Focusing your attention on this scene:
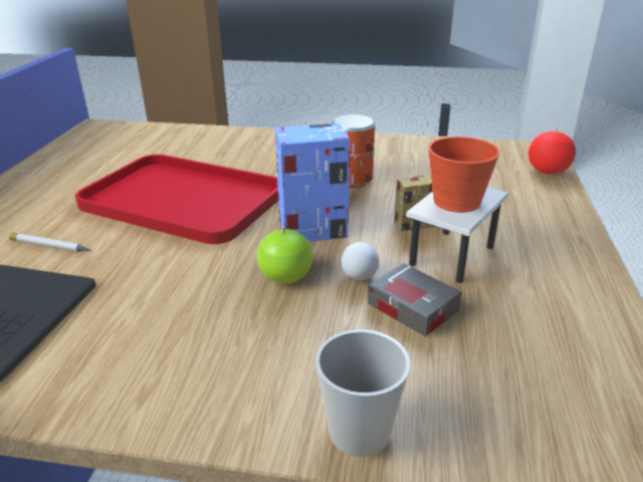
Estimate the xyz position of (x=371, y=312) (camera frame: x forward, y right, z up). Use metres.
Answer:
(0.698, 0.061, -0.088)

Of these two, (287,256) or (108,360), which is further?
(287,256)

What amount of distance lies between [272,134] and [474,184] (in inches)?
24.43

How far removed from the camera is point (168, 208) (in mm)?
932

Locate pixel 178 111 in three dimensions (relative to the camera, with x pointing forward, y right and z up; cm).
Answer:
(282.8, -71.3, 64.3)

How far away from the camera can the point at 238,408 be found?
1.869ft

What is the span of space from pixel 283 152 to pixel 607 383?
1.547ft

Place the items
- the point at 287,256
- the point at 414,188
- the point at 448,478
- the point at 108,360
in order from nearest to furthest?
the point at 448,478, the point at 108,360, the point at 287,256, the point at 414,188

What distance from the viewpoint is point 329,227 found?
32.90 inches

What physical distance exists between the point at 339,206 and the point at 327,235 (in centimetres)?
5.0

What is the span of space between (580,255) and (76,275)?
693mm

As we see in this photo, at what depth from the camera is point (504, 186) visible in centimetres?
99.8

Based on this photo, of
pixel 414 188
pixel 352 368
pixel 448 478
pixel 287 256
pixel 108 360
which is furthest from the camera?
pixel 414 188

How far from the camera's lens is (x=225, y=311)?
2.305 ft

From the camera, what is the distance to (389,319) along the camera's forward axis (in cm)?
68.6

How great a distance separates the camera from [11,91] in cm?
107.2

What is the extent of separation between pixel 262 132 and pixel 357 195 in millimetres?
364

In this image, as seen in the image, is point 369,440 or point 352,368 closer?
point 369,440

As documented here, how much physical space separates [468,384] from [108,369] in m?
0.39

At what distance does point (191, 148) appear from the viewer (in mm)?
1164

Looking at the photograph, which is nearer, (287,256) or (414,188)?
(287,256)

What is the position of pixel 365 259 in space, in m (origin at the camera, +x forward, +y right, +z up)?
(0.727, 0.056, -0.024)

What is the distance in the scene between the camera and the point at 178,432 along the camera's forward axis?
54.5 cm
